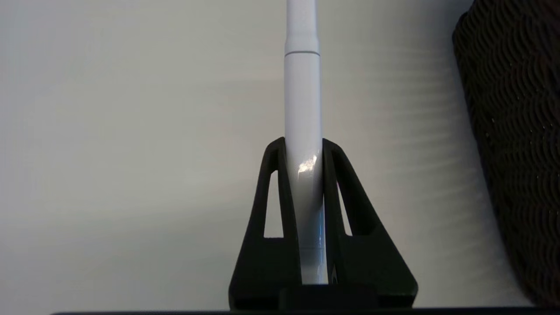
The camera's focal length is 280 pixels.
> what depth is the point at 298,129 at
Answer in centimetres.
11.4 centimetres
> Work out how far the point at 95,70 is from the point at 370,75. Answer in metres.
0.216 metres
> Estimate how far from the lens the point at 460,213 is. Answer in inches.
8.8 inches
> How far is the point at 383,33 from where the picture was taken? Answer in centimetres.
24.8 centimetres
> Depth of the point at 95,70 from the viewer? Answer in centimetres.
20.8 centimetres
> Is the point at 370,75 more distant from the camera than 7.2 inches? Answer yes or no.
yes
